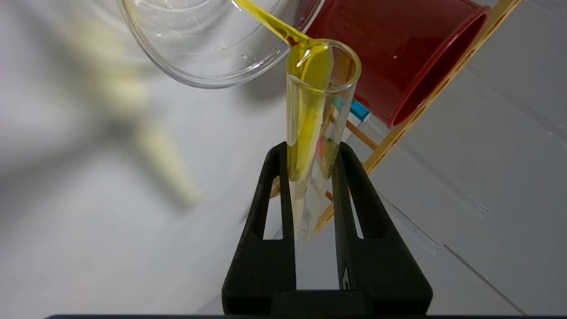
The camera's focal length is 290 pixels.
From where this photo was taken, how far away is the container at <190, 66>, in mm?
150 millimeters.
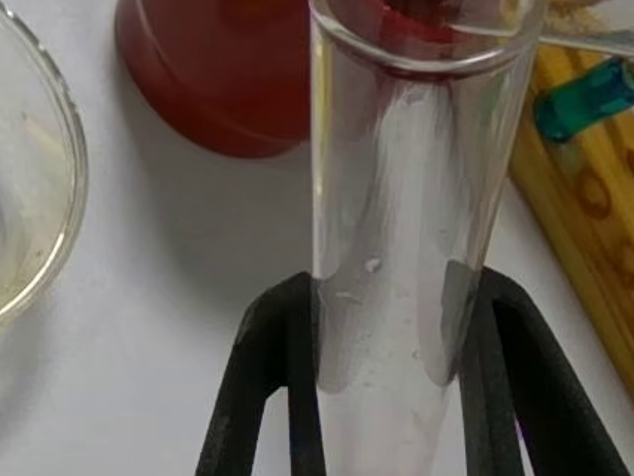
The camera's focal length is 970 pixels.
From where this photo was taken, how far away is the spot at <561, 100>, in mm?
337 millimeters.
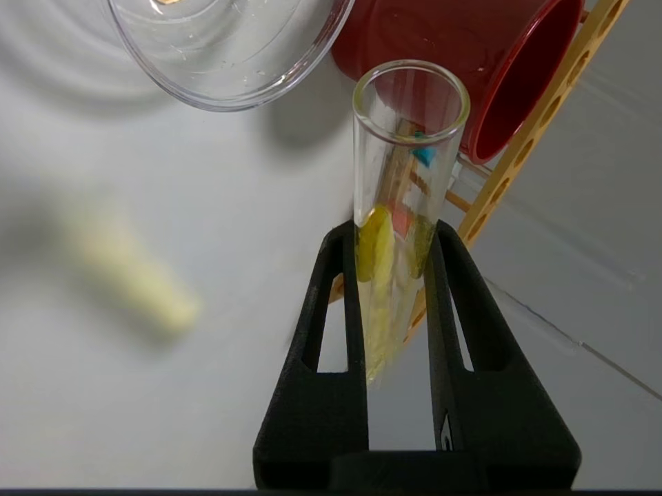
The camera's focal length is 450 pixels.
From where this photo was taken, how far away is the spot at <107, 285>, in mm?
202 millimeters.
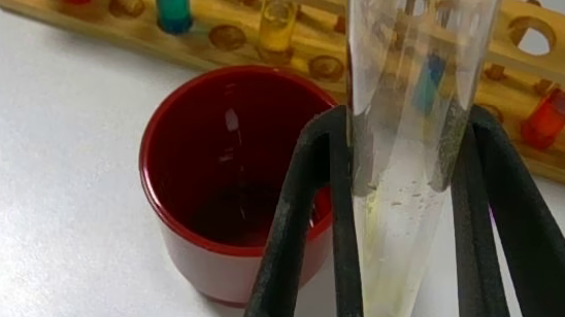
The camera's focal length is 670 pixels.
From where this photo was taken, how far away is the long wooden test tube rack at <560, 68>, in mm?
287 millimeters.
